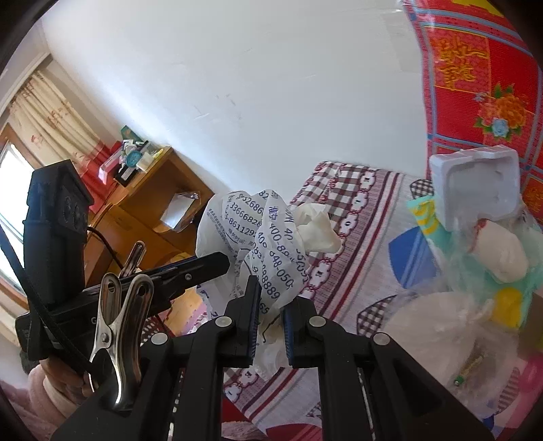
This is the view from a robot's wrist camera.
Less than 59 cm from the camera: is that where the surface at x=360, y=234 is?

Yes

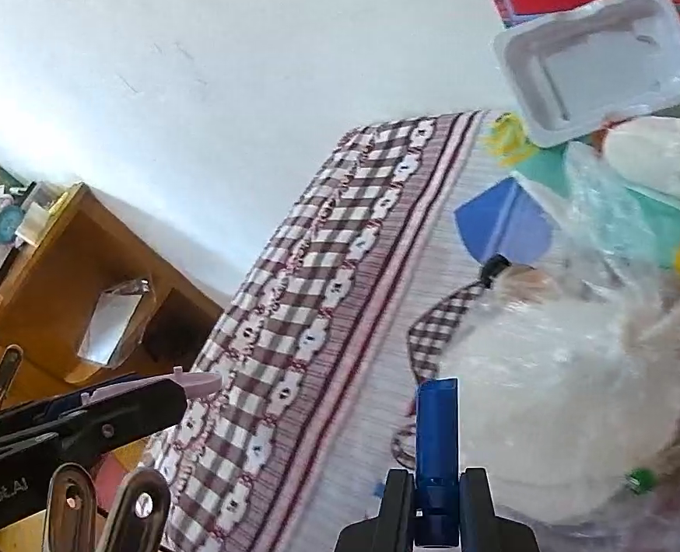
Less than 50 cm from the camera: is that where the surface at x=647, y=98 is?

Yes

